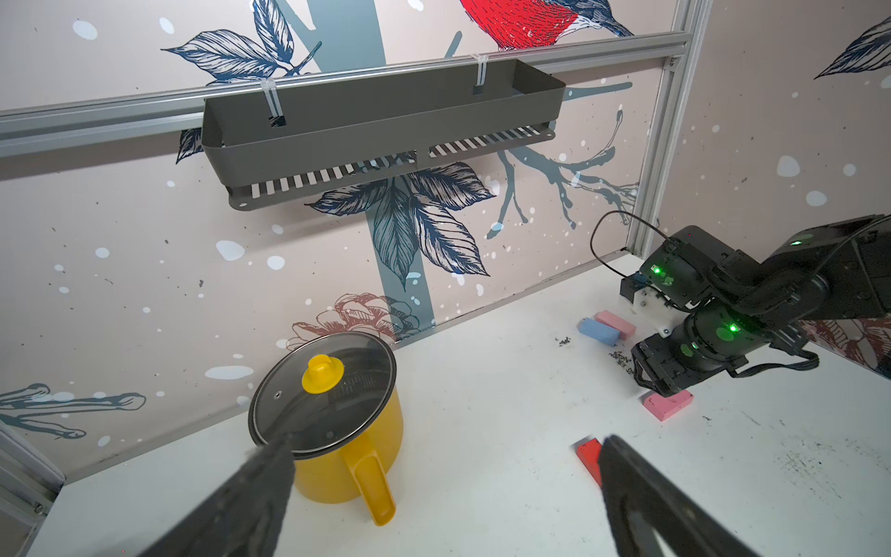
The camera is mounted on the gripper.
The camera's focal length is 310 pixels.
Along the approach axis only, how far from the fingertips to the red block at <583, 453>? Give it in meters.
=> I'd say 0.195m.
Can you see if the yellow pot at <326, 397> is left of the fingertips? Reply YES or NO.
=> YES
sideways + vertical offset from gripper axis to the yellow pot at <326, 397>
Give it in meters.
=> You'd move 0.133m to the left and 0.192m down.
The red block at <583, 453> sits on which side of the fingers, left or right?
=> My answer: right.
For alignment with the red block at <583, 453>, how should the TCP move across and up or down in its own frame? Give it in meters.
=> You'd move 0.178m to the right and 0.285m down.
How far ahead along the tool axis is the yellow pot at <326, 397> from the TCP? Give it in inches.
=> 7.7in.
